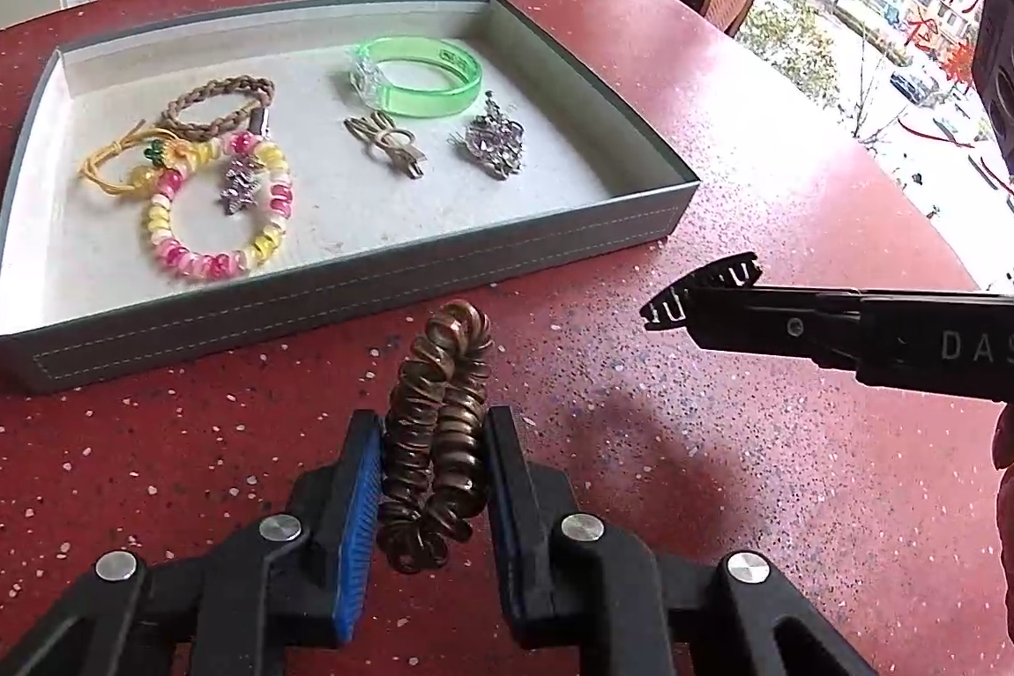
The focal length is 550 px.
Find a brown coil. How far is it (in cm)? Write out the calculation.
Pixel: (435, 459)
Opposite edges: (385, 433), (480, 439)
Apparent size = sqrt((480 - 385)^2 + (439 - 433)^2) = 95 px
True size ≈ 2.1 cm
Depth = focal length * true size / apparent size = 550 * 2.1 / 95 = 12.2 cm
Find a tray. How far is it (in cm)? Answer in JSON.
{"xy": [57, 228], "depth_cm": 19.9}
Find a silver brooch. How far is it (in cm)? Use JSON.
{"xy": [494, 137], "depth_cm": 26.2}
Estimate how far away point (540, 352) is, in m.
0.199
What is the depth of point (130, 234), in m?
0.202
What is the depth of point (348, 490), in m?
0.091
